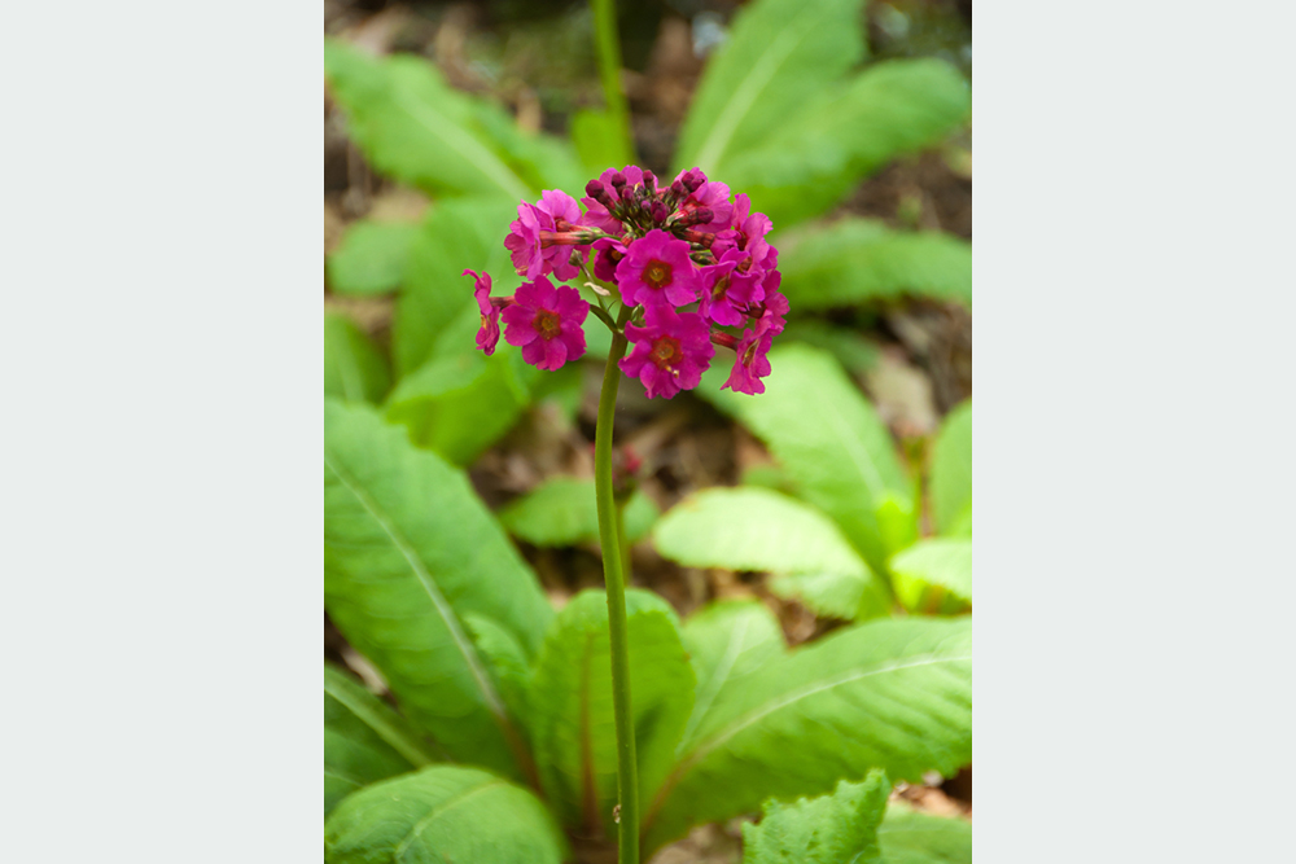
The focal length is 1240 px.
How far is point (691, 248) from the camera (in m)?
0.282
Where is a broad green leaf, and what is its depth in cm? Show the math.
Pixel: (423, 582)
Opposite edges: (345, 406), (508, 773)
Apparent size = sqrt((508 - 345)^2 + (773 - 406)^2) = 402 px
Real size: about 12.9 cm
Distance = focal length * real size / apparent size = 1240 * 12.9 / 402 = 39.8 cm
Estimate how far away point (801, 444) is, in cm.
54.5
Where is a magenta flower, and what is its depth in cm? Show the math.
Pixel: (669, 351)
Opposite edges: (644, 387), (696, 312)
Apparent size = sqrt((696 - 644)^2 + (387 - 312)^2) = 91 px
Real size: about 2.0 cm
Distance = focal length * real size / apparent size = 1240 * 2.0 / 91 = 27.3 cm
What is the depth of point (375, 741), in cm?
40.2
